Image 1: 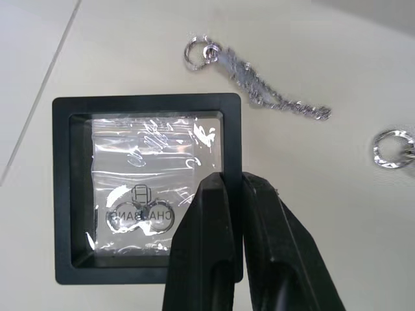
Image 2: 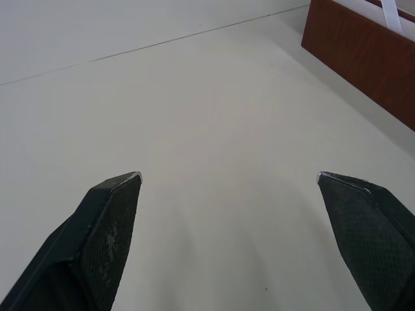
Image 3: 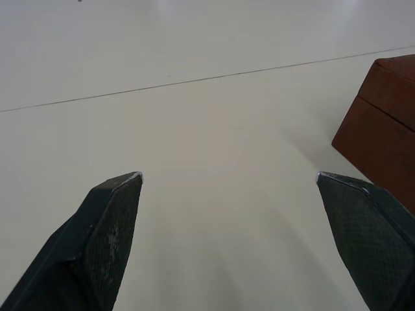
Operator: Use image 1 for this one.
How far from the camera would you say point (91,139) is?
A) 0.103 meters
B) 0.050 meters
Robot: A
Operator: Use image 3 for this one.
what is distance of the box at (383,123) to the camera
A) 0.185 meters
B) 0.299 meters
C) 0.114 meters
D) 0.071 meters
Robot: A
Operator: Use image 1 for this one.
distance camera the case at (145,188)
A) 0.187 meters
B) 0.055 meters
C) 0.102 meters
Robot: C
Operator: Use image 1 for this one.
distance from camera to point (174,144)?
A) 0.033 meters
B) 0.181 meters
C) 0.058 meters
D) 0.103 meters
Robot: D
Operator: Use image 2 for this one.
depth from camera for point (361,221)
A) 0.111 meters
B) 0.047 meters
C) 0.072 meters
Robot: C
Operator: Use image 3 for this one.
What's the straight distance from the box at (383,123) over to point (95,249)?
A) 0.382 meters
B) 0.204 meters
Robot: B
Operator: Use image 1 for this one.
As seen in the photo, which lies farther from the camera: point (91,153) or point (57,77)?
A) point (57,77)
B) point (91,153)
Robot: A
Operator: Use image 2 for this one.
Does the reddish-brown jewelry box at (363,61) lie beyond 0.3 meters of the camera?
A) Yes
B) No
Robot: B
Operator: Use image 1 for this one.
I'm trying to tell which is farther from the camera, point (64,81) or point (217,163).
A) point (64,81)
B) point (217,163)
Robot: A
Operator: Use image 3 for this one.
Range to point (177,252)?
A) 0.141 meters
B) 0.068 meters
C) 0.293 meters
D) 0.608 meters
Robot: A
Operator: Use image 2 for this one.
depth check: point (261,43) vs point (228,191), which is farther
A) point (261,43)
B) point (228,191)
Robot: A
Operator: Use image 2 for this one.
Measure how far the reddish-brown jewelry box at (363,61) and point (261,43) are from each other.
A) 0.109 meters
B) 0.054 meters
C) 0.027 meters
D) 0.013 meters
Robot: A
